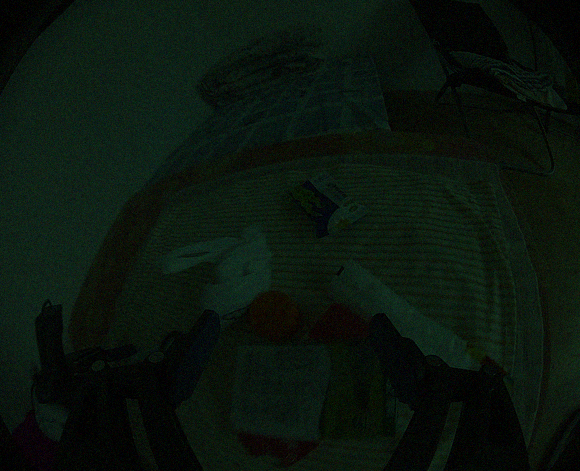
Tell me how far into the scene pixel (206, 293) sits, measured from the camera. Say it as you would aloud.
twenty centimetres
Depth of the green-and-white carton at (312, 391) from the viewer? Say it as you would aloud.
eleven centimetres
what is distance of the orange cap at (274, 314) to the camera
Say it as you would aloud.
nineteen centimetres
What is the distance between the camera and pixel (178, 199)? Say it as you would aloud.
forty-four centimetres
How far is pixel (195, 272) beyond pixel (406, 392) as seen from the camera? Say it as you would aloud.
twenty-three centimetres
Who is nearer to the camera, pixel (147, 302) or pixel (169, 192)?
pixel (147, 302)
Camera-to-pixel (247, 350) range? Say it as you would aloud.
fourteen centimetres
